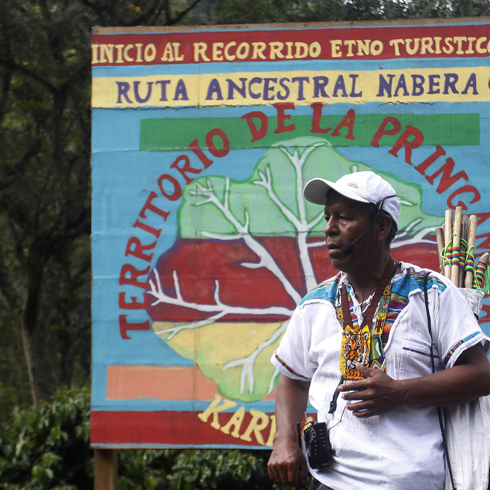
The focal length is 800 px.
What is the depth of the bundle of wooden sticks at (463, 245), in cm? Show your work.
Endpoints: (458, 206), (468, 288)
True size ≈ 34.2 cm
Size in pixels = √((468 − 458)² + (288 − 206)²) = 83 px
Depth = focal length × true size ÷ size in pixels = 800 × 34.2 ÷ 83 = 329.6 cm
